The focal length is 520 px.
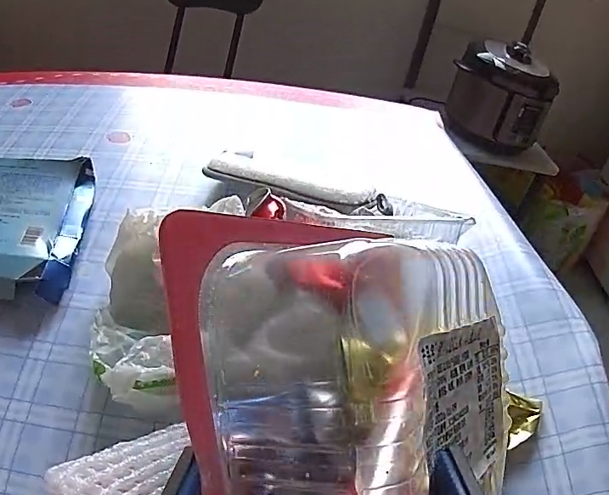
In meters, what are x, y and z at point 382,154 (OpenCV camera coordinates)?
(0.090, -0.110, 0.600)

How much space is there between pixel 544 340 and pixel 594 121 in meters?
1.699

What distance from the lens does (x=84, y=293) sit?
1.237 ft

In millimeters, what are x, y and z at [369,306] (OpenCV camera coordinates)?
(14, 13, 111)

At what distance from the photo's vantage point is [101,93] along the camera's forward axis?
62.9 cm

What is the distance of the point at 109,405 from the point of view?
1.018 ft

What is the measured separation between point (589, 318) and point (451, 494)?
68.60 inches

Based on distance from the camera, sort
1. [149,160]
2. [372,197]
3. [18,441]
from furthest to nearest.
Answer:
[149,160]
[372,197]
[18,441]

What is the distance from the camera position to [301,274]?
114mm

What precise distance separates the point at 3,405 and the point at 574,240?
1746 mm

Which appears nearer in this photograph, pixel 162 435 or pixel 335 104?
pixel 162 435

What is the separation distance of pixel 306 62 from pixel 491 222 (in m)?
1.154

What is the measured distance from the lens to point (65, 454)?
10.94 inches

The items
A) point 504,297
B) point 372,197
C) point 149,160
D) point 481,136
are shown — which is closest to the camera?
point 504,297

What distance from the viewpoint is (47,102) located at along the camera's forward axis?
0.602 m

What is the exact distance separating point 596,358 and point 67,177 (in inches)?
18.70

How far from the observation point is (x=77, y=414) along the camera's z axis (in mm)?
300

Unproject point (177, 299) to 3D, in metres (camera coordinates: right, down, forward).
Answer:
(-0.028, 0.011, 0.111)

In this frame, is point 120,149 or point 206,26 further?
point 206,26

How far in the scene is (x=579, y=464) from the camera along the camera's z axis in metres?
0.291

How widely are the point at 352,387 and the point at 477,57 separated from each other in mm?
1323

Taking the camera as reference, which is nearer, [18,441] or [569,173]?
[18,441]

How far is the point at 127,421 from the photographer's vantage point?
0.303 meters
